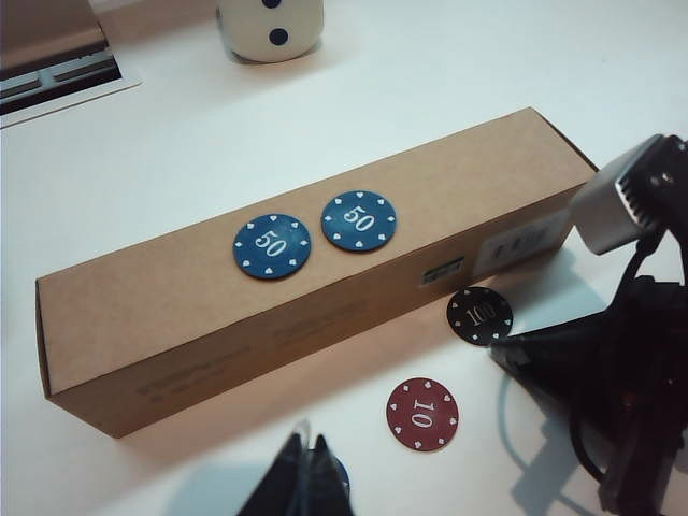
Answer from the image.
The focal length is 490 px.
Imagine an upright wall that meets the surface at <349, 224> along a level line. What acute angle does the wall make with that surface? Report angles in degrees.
~89°
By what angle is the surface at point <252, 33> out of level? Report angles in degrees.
~89°
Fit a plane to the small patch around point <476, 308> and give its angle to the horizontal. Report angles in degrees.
~0°
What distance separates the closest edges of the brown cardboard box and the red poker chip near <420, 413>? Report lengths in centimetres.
~3.5 cm
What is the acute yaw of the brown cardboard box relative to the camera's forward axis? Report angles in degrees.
~69°
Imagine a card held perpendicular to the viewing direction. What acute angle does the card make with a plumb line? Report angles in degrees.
~58°
